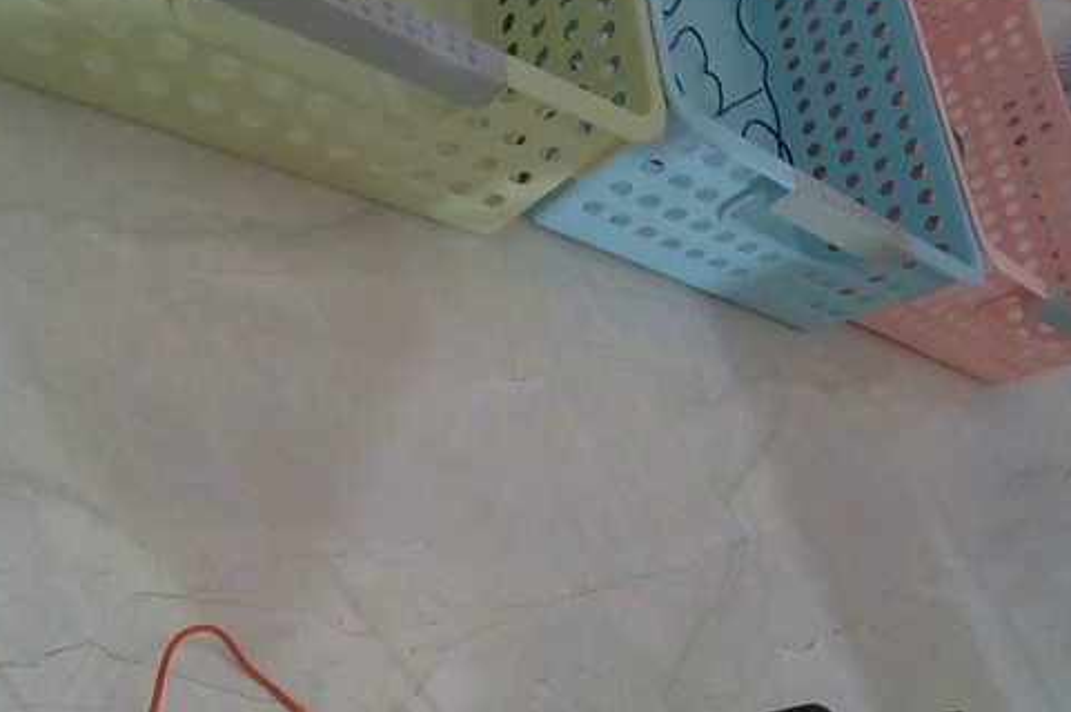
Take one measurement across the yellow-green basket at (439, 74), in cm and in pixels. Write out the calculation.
Real size ~ 18.8 cm
Edge pixels: (21, 81), (657, 81)
Size in pixels = 657 - 21 = 636 px
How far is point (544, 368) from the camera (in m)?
0.33
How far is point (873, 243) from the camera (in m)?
0.34
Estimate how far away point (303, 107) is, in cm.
25.1
